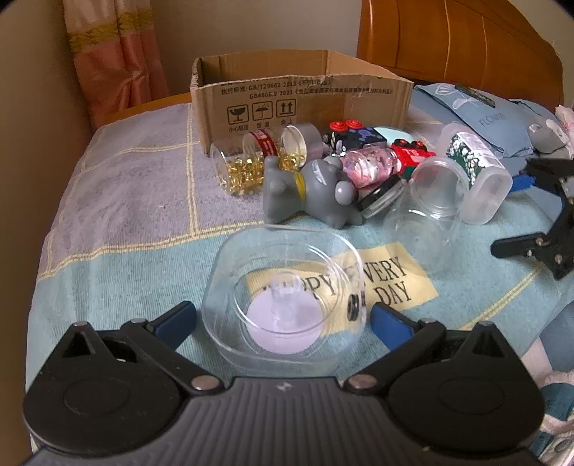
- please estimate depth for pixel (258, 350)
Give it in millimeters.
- 135 millimeters, roughly.
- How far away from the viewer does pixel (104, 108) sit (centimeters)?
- It's 53.6 centimeters away.
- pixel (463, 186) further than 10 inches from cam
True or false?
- false
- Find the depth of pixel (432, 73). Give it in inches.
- I'd say 29.7 inches.
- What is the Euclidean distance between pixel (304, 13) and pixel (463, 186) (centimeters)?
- Close to 93.7 centimeters.
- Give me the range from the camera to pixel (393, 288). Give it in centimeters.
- That's 16.1 centimeters.
